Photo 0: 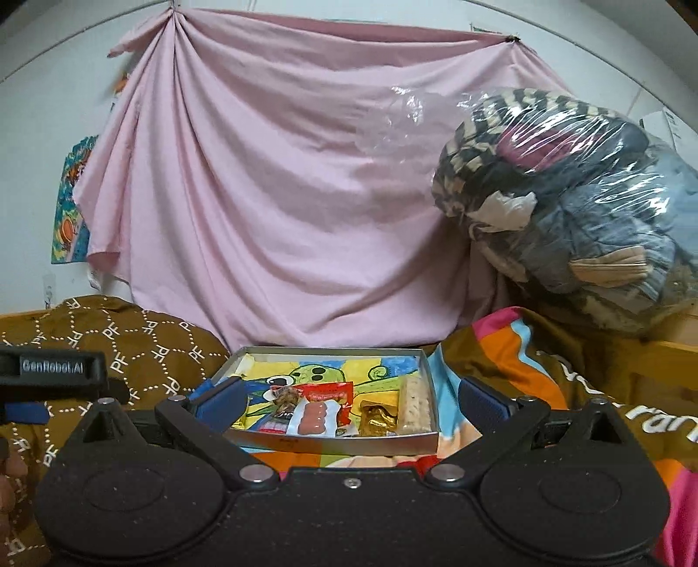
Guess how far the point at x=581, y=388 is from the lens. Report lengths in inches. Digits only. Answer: 14.8
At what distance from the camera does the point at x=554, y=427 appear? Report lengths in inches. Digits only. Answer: 2.9
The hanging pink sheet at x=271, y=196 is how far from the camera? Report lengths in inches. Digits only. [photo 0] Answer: 25.8
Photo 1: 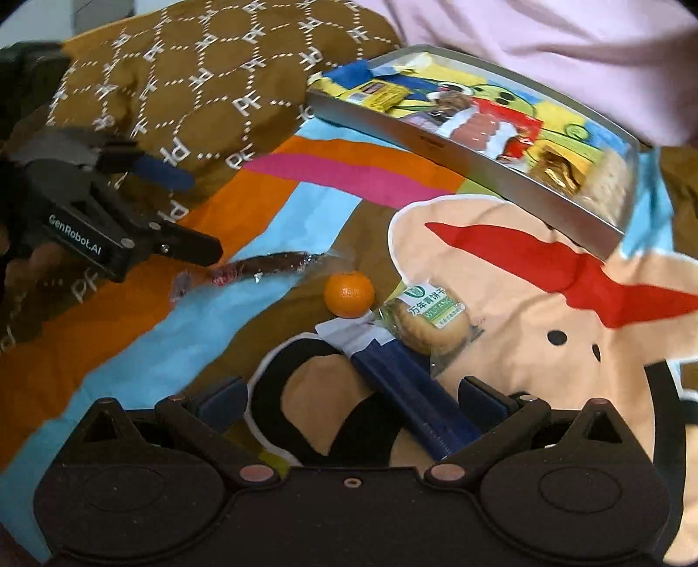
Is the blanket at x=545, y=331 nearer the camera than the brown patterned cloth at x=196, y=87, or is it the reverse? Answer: blanket
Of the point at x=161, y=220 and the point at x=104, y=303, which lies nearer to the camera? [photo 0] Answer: point at x=104, y=303
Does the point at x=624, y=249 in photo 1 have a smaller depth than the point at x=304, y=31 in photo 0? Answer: Yes.
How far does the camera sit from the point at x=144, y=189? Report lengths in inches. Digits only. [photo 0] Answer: 23.5
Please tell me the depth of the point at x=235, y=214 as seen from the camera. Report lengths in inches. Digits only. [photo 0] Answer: 25.5
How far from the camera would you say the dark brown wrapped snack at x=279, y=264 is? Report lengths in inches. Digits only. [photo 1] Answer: 9.4
